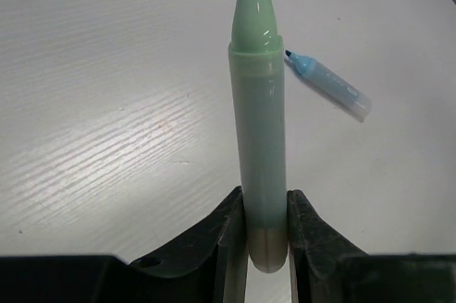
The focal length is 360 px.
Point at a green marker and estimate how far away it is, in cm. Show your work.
Position in the image: (256, 63)
Edge pixels: (234, 103), (283, 101)
Size in pixels = sqrt((283 - 234)^2 + (103 - 101)^2) = 49 px
Actual size: about 1.3 cm
Depth = focal length * actual size / size in pixels = 360 * 1.3 / 49 = 9.6 cm
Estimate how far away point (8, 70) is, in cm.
22.6
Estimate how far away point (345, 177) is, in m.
0.327
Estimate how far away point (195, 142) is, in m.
0.270
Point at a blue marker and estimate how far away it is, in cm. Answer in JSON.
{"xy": [310, 69], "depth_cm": 34.4}
